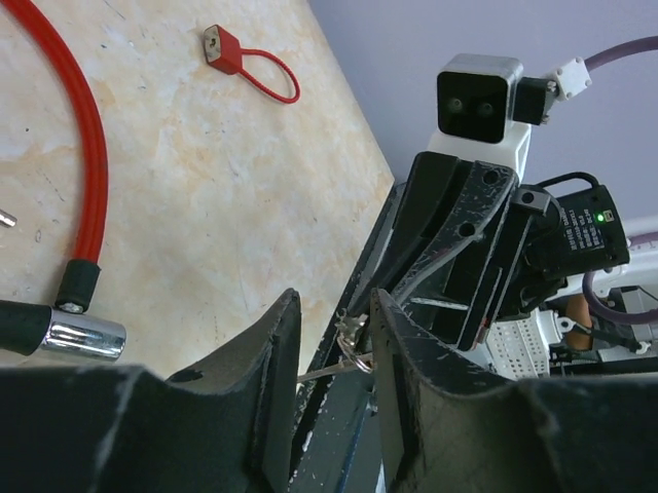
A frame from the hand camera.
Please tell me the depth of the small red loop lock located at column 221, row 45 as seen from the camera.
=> Measured from the camera, the small red loop lock located at column 221, row 45 is 35.8cm away.
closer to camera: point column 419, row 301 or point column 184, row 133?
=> Point column 419, row 301 and point column 184, row 133 differ in depth, and the closer of them is point column 419, row 301.
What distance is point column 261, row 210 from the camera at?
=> The camera sees point column 261, row 210 at a depth of 37.8cm.
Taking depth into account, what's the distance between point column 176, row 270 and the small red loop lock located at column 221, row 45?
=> The estimated distance from the small red loop lock located at column 221, row 45 to point column 176, row 270 is 21.2cm.
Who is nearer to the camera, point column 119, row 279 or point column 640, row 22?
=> Looking at point column 119, row 279 and point column 640, row 22, what sits nearer the lens is point column 119, row 279.
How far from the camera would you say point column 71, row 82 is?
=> The depth at point column 71, row 82 is 24.5cm.
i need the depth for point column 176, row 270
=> Point column 176, row 270 appears at a camera distance of 28.2cm.
